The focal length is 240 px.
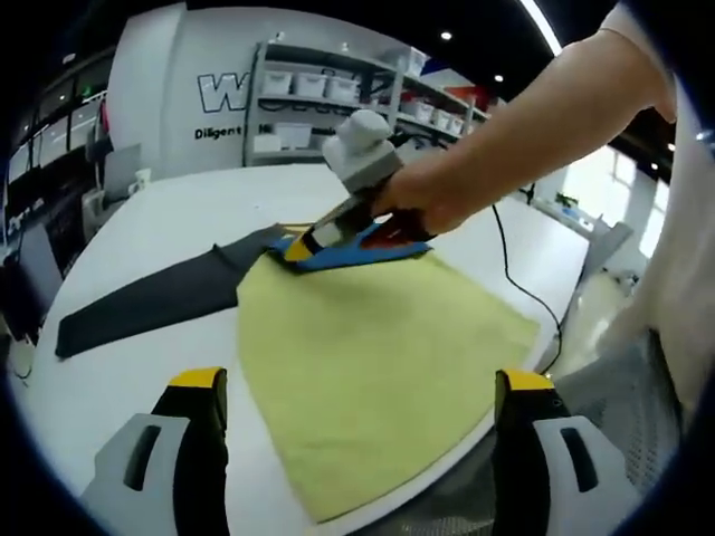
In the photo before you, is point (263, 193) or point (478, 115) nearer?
point (263, 193)

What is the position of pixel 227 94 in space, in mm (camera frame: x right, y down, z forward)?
(-1421, -1825, 1694)

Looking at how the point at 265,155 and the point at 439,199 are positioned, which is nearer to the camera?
the point at 439,199

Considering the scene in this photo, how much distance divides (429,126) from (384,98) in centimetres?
70.1

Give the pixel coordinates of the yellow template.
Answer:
[380,370]

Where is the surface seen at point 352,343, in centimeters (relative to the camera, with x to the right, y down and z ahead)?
(-1.0, 7.8, 23.6)

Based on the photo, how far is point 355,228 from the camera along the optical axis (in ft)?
0.80

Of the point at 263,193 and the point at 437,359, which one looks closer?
the point at 437,359

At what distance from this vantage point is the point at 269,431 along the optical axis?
0.465 feet

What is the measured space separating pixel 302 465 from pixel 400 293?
9.63 inches

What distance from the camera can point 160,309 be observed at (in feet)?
0.68

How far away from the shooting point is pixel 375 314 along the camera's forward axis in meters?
0.28

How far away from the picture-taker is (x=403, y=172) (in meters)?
0.21

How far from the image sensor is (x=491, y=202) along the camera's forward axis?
19.4 centimetres

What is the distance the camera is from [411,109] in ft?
8.41

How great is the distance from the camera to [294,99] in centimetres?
170.0

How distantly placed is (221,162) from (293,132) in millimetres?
866

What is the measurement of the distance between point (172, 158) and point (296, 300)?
264.7cm
